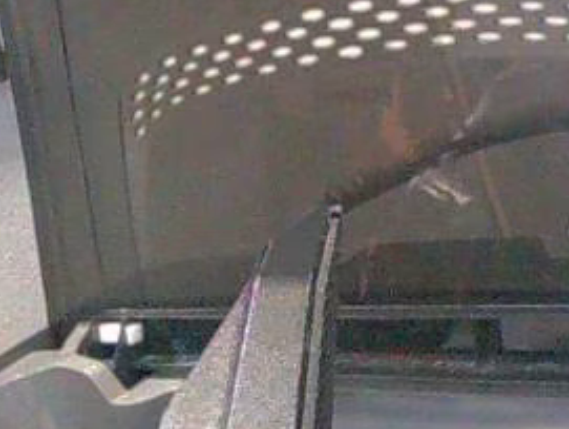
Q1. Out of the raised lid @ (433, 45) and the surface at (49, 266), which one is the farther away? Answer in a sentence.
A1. When the raised lid @ (433, 45) and the surface at (49, 266) are compared by camera distance, the farther is the surface at (49, 266).

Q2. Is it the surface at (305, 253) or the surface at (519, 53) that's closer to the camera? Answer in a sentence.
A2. Of the surface at (305, 253) and the surface at (519, 53), the lower depth value goes to the surface at (305, 253).

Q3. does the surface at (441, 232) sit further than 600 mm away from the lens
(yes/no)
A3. no

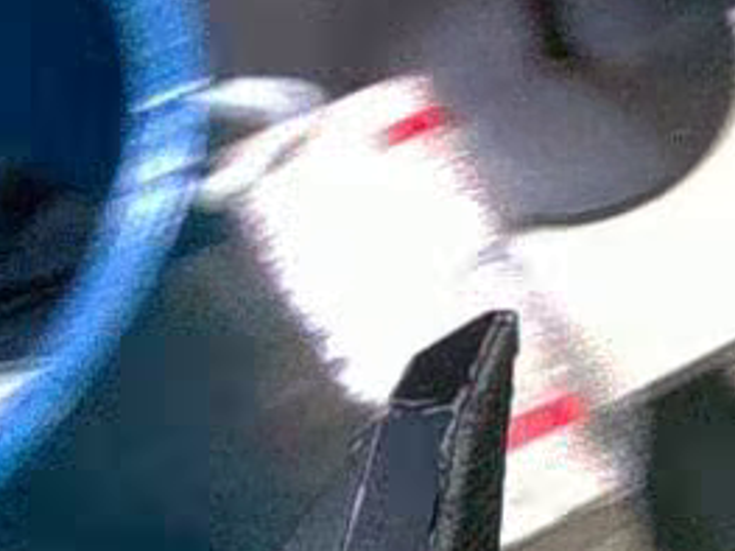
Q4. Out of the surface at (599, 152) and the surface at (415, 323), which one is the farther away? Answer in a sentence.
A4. When the surface at (599, 152) and the surface at (415, 323) are compared by camera distance, the farther is the surface at (599, 152).

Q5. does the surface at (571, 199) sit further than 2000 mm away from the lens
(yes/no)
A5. no

